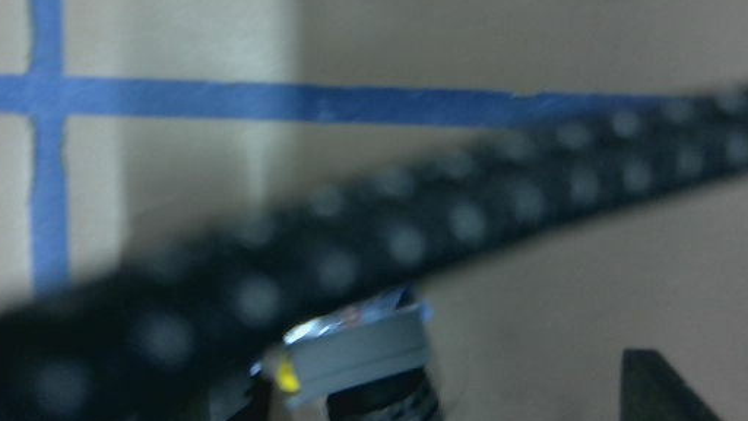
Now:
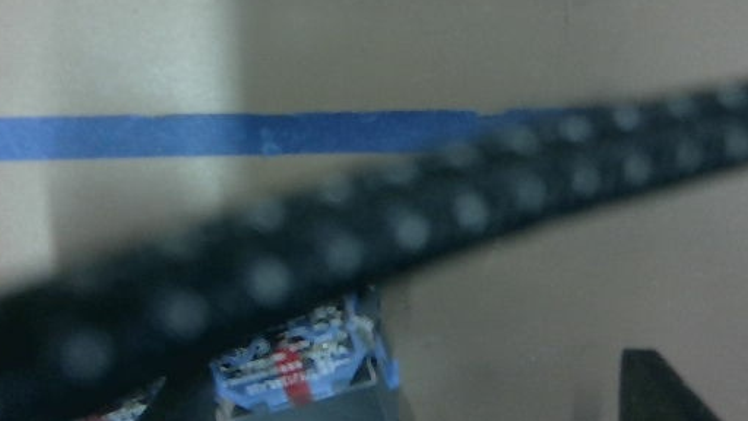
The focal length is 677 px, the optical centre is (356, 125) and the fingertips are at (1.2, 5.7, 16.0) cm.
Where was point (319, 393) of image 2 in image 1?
[368, 317]
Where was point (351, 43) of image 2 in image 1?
[403, 26]
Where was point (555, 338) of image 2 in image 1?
[571, 307]
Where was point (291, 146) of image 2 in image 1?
[344, 116]
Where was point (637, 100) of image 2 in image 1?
[652, 97]
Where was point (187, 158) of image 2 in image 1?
[254, 121]
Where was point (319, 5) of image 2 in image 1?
out of view
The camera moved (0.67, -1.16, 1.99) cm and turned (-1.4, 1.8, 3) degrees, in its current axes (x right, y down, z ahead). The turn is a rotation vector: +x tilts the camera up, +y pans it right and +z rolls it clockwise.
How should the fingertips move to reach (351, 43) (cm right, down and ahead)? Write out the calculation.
Match in image 1: (403, 26)
Lens distortion: small
Corrected for the turn = (403, 26) rotated by (1.4, -1.8, -3) degrees = (376, 7)
Disparity in y = 7 - 43 = -36 px
Pixels from centre = 7 - 125 = -118 px
Depth = (focal length · move down - pixels from centre · move ahead) / disparity = (677 · (-1.16) - (-118) · 1.99) / (-36) = (-785.32 - (-234.82)) / (-36) = -550.5 / (-36) = 15.3 cm
Right of the camera = (x - centre x) · depth / focal length = (351 - 356) · 15.3 / 677 = -0.1 cm
Down from the camera = (y - centre y) · depth / focal length = (43 - 125) · 15.3 / 677 = -1.9 cm
From the fingertips = (right, down, depth) - fingertips = (-0.1, -1.9, 15.3) - (1.2, 5.7, 16.0) = (-1.3, -7.6, -0.7) cm
Between the fingers? no
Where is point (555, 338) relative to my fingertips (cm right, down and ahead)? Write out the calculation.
Match in image 1: (571, 307)
Lens distortion: small
Corrected for the turn = (571, 307) rotated by (1.4, -1.8, -3) degrees = (555, 277)
Disparity in y = 277 - 338 = -61 px
Pixels from centre = 277 - 125 = 152 px
Depth = (focal length · move down - pixels from centre · move ahead) / disparity = (677 · (-1.16) - 152 · 1.99) / (-61) = (-785.32 - 302.48) / (-61) = -1087.8 / (-61) = 17.8 cm
Right of the camera = (x - centre x) · depth / focal length = (555 - 356) · 17.8 / 677 = 5.2 cm
Down from the camera = (y - centre y) · depth / focal length = (338 - 125) · 17.8 / 677 = 5.6 cm
From the fingertips = (right, down, depth) - fingertips = (5.2, 5.6, 17.8) - (1.2, 5.7, 16.0) = (4.0, -0.1, 1.8) cm
Between the fingers? no
